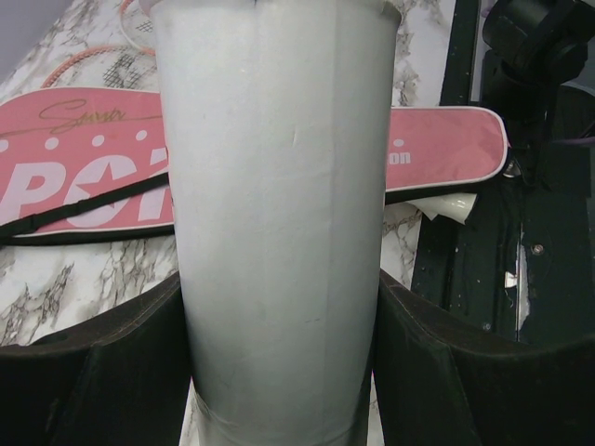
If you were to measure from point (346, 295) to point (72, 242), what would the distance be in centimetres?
43.6

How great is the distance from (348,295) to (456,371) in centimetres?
3.7

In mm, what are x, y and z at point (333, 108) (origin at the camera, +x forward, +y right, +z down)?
(78, 7, -25)

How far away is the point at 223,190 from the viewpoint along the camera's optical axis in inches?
3.23

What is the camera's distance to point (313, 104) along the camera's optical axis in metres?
0.076

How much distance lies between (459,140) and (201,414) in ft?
1.093

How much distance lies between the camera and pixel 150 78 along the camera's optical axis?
0.558 metres

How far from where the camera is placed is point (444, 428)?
6.8cm

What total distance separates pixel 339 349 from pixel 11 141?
580 mm

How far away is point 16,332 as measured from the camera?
1.288 feet

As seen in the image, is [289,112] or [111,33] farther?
[111,33]

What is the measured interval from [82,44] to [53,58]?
54mm

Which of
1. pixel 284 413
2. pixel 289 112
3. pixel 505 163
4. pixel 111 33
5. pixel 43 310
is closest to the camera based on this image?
pixel 289 112

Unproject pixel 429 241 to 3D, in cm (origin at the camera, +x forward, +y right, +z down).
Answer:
(37.8, 13.4, 1.4)

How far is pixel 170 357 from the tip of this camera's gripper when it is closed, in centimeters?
5.7

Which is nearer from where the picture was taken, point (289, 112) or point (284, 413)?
point (289, 112)

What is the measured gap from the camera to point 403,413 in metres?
0.092

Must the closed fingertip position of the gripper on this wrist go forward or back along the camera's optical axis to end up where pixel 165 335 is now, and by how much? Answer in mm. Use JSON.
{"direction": "back", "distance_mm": 47}

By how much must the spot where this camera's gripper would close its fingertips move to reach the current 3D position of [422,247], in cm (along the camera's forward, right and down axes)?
(22.7, 13.3, 0.2)

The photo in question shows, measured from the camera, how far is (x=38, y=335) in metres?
0.387

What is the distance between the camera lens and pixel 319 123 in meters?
0.078

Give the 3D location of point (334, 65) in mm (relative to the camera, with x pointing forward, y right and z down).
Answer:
(75, 7, -33)

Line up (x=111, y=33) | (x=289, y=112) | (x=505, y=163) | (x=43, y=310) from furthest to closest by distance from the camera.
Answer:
(x=111, y=33) → (x=43, y=310) → (x=505, y=163) → (x=289, y=112)

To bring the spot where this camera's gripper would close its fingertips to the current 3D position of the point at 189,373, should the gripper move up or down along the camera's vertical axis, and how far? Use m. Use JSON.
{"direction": "down", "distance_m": 0.031}

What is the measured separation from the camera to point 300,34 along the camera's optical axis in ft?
0.234

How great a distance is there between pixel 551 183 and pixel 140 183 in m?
0.457

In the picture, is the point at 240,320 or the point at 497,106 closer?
the point at 240,320
